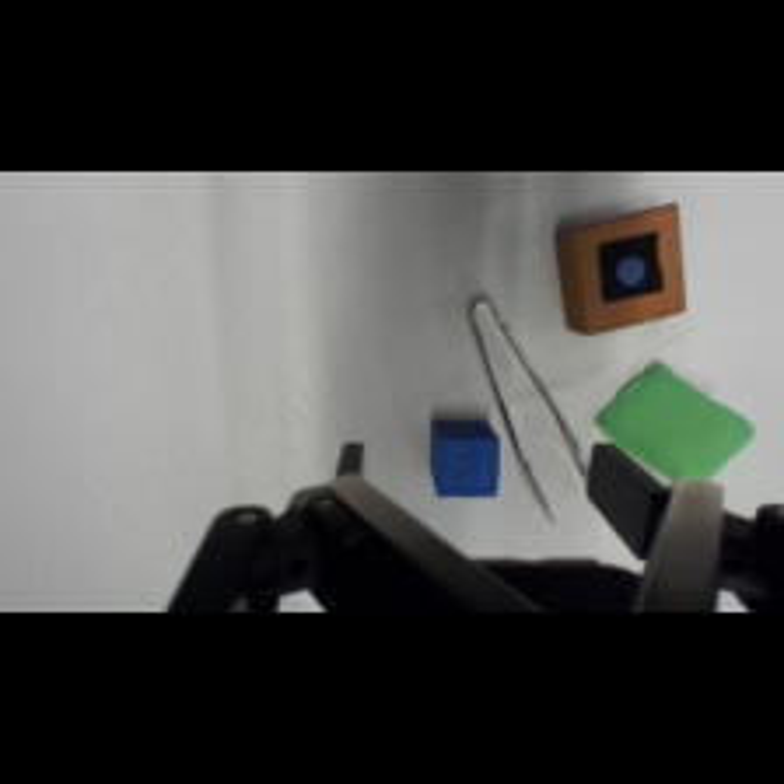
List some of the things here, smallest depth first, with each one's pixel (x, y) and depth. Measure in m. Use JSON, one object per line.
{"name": "brown wooden box", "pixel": [586, 309], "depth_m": 0.362}
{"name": "blue cube", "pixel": [463, 453], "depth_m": 0.382}
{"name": "green cloth", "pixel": [663, 421], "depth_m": 0.400}

